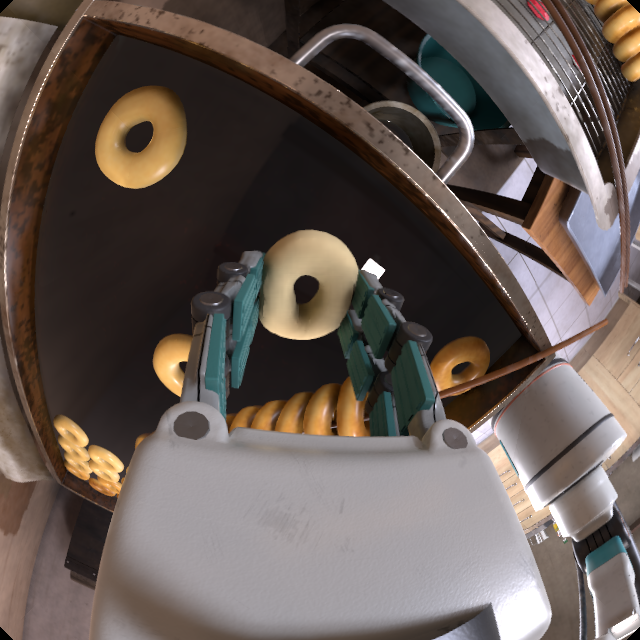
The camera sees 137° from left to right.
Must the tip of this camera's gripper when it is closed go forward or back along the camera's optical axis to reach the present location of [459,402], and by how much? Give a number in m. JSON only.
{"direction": "forward", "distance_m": 0.138}

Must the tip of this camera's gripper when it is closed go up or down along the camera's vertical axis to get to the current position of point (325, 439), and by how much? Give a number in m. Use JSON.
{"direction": "down", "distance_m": 0.032}

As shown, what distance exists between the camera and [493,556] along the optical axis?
0.029 metres

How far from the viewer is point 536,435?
412 millimetres

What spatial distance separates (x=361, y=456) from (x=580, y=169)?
0.250 m

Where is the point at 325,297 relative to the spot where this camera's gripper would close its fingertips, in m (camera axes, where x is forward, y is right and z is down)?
(0.004, 0.011, -0.008)

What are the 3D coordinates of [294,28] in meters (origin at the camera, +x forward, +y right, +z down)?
(0.281, -0.047, -0.542)

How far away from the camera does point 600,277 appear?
390mm

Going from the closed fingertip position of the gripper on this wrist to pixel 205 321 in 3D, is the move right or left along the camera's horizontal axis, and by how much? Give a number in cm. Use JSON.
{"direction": "left", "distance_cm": 2.9}

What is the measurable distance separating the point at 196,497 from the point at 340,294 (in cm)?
12.7

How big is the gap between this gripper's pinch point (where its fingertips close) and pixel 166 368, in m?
0.163

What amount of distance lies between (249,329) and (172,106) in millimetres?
157

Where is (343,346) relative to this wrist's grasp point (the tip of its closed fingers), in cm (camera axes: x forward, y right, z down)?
(1.3, 2.3, 2.1)

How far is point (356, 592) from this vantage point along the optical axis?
0.024 meters

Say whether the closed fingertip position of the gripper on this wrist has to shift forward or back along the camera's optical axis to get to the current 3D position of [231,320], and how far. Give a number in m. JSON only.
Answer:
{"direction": "back", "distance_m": 0.037}

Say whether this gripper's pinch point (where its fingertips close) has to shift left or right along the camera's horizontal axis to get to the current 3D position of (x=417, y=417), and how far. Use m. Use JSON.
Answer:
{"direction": "right", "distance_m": 0.038}

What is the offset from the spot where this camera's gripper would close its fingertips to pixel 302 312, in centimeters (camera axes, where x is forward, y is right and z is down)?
(2.2, -0.3, 0.0)

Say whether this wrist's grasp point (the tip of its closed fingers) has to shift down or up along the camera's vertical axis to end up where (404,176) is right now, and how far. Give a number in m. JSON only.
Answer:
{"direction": "up", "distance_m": 0.072}

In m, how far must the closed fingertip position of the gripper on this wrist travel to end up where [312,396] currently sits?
0.128

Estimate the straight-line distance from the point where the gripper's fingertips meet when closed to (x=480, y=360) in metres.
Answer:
0.210
